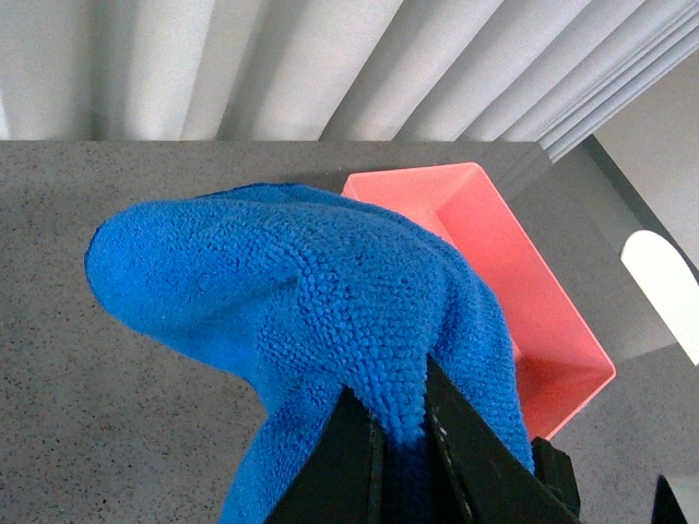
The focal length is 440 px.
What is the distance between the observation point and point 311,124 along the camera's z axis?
593mm

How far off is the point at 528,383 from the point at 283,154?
0.452 m

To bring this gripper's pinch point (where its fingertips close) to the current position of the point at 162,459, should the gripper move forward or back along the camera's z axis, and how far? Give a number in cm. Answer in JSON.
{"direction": "forward", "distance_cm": 24.5}

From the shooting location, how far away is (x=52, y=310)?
1.195ft

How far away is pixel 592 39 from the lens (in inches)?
27.51

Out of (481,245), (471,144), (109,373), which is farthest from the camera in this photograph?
(471,144)

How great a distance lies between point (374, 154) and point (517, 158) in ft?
1.287

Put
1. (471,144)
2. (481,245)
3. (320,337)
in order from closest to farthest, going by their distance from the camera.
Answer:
(320,337) < (481,245) < (471,144)

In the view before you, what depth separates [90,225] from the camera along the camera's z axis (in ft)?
1.371

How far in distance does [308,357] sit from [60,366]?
1.127ft

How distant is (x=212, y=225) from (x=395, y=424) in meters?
0.074

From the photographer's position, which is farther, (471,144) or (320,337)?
(471,144)

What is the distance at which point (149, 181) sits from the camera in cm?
47.4

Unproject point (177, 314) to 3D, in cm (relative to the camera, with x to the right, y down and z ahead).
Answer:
(-5.0, 1.4, 12.7)

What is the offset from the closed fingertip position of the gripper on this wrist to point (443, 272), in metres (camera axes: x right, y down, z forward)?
(0.015, -0.020, 0.008)

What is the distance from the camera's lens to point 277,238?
102 millimetres

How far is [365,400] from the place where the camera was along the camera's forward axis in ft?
0.248

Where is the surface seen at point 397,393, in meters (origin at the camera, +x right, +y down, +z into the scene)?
(0.008, 0.022, 0.075)

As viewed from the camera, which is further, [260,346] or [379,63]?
[379,63]

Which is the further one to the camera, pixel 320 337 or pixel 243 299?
pixel 243 299

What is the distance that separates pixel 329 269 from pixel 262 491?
2.23 inches

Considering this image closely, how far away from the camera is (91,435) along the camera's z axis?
0.332 metres

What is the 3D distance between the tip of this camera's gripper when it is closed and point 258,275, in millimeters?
36

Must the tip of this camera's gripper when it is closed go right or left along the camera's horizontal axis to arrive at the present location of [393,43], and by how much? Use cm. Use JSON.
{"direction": "right", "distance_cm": 4.7}

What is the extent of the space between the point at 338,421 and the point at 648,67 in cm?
110.0

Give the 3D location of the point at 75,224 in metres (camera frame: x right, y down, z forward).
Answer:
(-0.260, -0.042, 0.412)

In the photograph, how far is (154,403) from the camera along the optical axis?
14.35 inches
